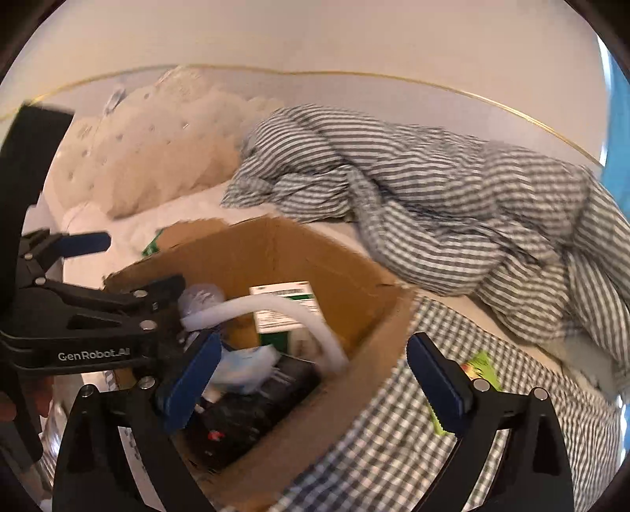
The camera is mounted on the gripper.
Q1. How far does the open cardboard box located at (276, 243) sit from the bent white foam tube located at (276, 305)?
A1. I'd say 148 mm.

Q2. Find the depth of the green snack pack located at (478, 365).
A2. About 300 mm.

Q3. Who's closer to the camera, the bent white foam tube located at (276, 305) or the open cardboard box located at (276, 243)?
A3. the bent white foam tube

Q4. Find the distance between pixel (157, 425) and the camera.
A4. About 47 mm.

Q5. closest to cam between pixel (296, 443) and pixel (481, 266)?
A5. It's pixel (296, 443).

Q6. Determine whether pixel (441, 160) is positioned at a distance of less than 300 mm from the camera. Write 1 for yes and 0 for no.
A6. 0

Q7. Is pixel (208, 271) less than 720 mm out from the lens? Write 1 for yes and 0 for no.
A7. 1

